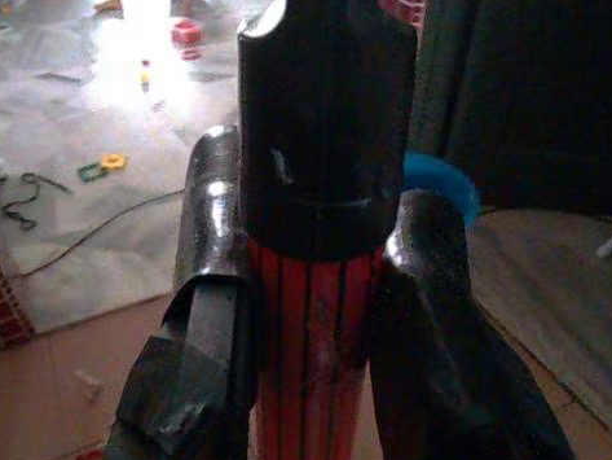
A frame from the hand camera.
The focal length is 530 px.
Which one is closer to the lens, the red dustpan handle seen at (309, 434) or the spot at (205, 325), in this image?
The spot at (205, 325).

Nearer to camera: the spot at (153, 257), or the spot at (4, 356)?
The spot at (4, 356).

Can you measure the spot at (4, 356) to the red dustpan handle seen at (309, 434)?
107.3 cm.

